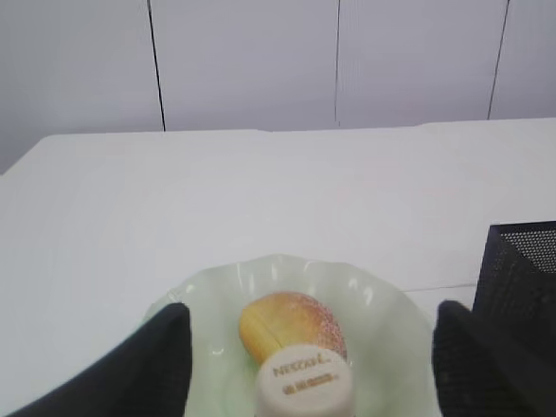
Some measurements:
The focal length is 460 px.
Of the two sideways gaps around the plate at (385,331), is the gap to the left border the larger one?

Yes.

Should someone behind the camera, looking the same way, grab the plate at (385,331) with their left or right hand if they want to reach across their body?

Left.

